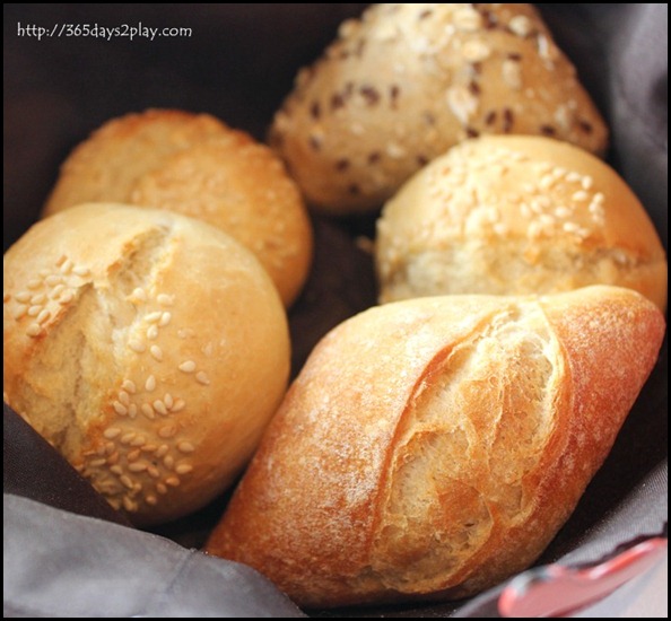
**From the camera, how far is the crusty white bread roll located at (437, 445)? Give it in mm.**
Estimated at 264 millimetres.

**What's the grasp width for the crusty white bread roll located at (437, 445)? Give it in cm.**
6.4 centimetres

